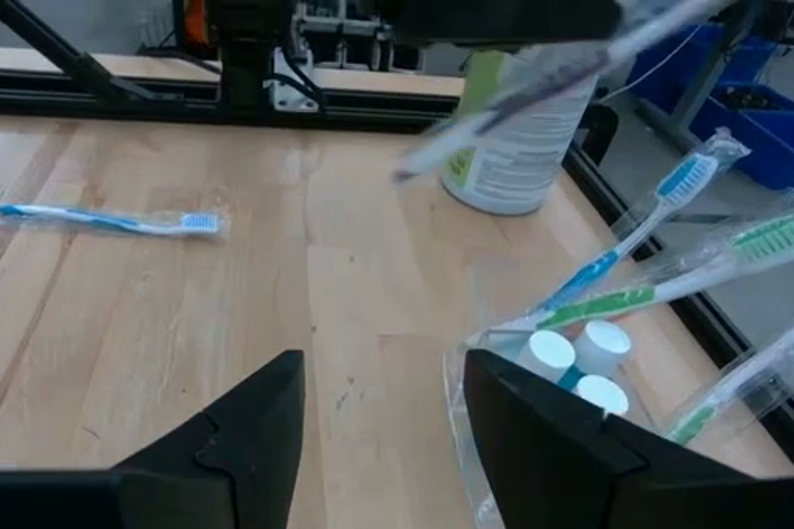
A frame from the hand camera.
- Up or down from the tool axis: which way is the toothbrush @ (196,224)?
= down
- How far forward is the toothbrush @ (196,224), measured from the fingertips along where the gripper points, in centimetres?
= 31.3
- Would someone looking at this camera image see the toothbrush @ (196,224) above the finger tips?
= yes
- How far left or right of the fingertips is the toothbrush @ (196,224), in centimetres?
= left 12.6
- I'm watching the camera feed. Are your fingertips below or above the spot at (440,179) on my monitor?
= below
